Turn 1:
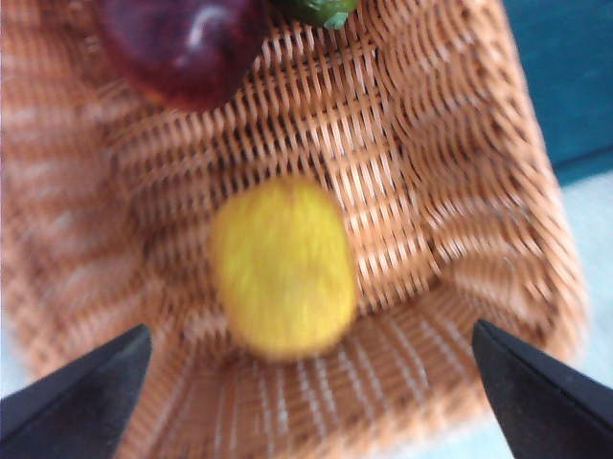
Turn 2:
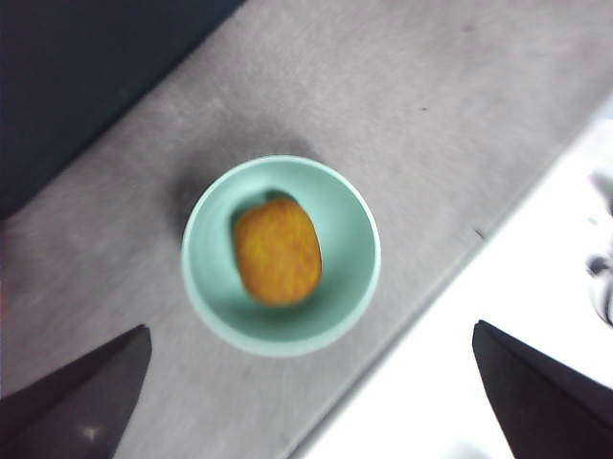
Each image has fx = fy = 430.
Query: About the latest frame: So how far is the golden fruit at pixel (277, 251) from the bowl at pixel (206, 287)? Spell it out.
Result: two inches
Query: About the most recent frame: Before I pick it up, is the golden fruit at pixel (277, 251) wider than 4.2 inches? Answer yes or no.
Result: no
